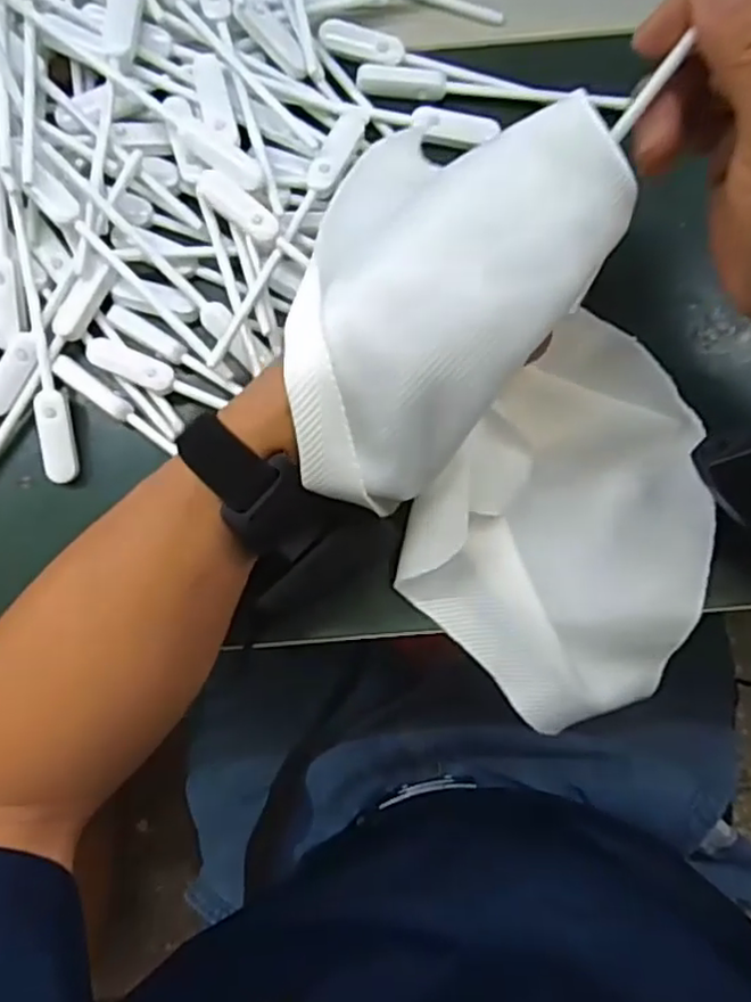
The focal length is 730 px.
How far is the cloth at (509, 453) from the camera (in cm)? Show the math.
Edge pixels: (409, 128), (570, 727)
Actual size ≈ 26.0 cm
Apparent size = √((570 − 409)² + (727 − 128)²) = 620 px
Depth = focal length × actual size / apparent size = 730 × 26.0 / 620 = 30.6 cm
